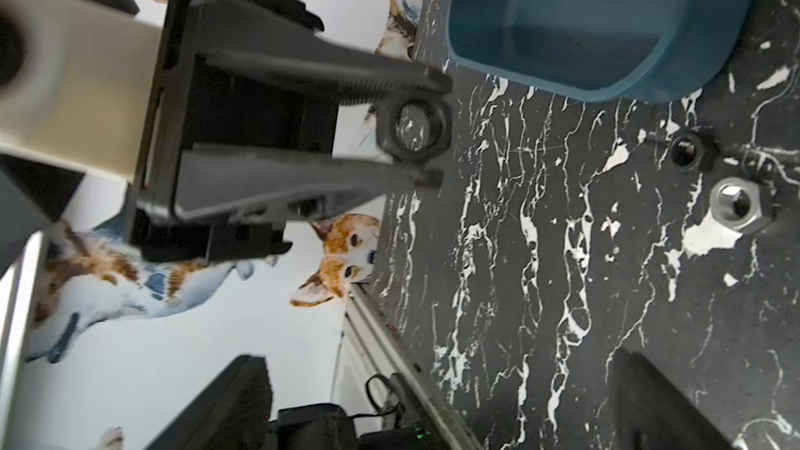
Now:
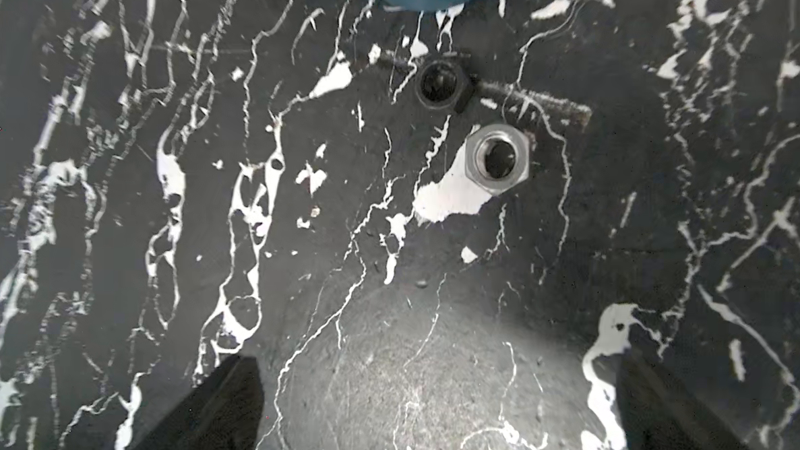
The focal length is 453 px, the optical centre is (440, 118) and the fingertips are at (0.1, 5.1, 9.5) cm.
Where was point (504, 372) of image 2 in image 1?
[771, 374]
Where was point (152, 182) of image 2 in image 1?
[519, 234]
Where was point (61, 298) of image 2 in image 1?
[482, 306]
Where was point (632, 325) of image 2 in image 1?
out of view
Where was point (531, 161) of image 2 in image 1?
[767, 204]
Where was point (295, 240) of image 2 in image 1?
[606, 269]
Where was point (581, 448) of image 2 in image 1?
out of view
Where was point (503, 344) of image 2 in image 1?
[767, 351]
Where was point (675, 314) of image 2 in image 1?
out of view
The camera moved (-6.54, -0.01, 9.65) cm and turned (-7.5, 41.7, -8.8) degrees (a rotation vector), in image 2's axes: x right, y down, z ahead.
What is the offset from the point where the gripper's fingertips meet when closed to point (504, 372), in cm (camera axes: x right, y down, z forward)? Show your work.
Match in image 1: (771, 374)
Lens distortion: small
Without the rotation = (771, 374) rotated by (7.5, -41.7, 8.8) degrees = (362, 279)
Parallax in x = 362 − 504 = -142 px
Pixels from centre = 362 − 440 = -78 px
Depth = (focal length × move right − pixels from centre × move ahead) / parallax = (453 × (-6.54) − (-78) × 9.65) / (-142) = (-2962.62 − (-752.7)) / (-142) = -2209.92 / (-142) = 15.6 cm
Right of the camera ≈ 2.2 cm
Down from the camera ≈ 8.1 cm
From the fingertips = (right, down, depth) − fingertips = (2.2, 8.1, 15.6) − (0.1, 5.1, 9.5) = (2.1, 3.0, 6.1) cm
Between the fingers? no
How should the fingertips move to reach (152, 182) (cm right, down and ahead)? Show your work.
Match in image 1: (519, 234)
Lens distortion: small, but non-square pixels can throw off triangulation
Depth by eye ≈ 23.2 cm
Right of the camera ≈ -14.7 cm
Down from the camera ≈ 3.0 cm
From the fingertips = (right, down, depth) − fingertips = (-14.7, 3.0, 23.2) − (0.1, 5.1, 9.5) = (-14.8, -2.1, 13.7) cm
Between the fingers? no
